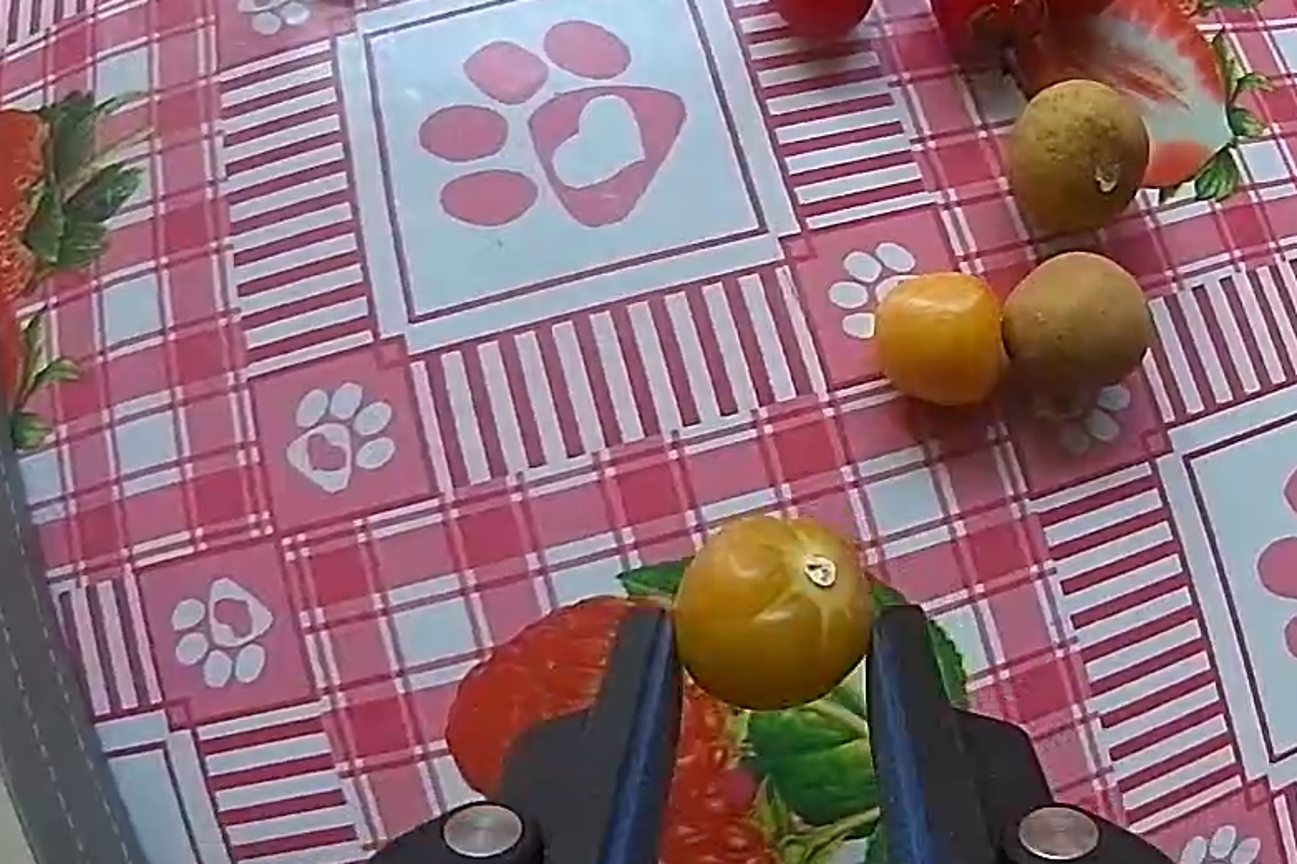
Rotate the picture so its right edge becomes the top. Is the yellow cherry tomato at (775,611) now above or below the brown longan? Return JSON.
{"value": "below"}

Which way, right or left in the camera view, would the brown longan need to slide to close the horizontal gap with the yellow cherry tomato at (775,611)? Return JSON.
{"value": "left"}

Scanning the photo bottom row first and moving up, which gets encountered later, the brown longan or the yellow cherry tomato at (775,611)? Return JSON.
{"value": "the brown longan"}

